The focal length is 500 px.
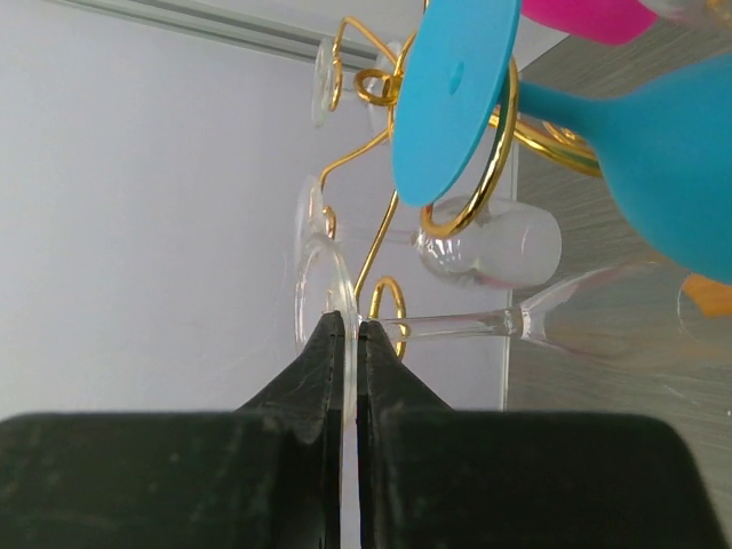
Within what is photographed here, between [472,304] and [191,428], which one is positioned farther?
[472,304]

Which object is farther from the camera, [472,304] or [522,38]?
[472,304]

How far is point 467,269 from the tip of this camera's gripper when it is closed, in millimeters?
205

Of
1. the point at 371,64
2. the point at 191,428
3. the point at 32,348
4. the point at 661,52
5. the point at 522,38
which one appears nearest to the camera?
the point at 191,428

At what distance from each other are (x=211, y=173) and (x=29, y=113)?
0.210 meters

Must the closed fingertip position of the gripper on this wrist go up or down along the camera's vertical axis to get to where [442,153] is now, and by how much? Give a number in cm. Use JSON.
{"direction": "up", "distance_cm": 4.9}

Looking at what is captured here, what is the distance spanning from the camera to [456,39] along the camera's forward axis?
13.4 centimetres

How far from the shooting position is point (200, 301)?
0.614 meters

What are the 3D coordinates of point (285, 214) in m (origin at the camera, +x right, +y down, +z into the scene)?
(-0.107, -0.079, 0.656)

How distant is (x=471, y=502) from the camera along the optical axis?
0.031 meters

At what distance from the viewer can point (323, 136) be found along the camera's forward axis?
681mm

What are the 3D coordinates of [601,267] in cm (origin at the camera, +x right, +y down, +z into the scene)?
(24.9, -0.8, 52.3)

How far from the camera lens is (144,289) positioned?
593mm

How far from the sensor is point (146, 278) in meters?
0.595

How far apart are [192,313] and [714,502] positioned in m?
0.554

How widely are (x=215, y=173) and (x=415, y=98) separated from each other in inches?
20.52

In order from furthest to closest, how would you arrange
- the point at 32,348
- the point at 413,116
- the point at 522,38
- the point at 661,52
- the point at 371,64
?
the point at 371,64
the point at 522,38
the point at 32,348
the point at 661,52
the point at 413,116

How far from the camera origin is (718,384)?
0.395 m

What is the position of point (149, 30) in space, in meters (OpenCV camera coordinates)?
(-0.272, -0.306, 0.614)

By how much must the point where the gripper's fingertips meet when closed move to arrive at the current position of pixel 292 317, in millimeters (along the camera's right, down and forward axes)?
(-93, 39, 500)

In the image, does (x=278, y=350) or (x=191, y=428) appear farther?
(x=278, y=350)

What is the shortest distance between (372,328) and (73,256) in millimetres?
553

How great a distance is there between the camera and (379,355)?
4.46 inches

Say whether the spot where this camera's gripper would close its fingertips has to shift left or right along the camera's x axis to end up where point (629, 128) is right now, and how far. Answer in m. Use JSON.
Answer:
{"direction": "right", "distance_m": 0.083}

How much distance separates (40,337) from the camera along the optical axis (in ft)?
1.815

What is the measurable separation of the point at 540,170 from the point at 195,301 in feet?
1.535

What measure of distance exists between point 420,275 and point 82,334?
43.7 centimetres
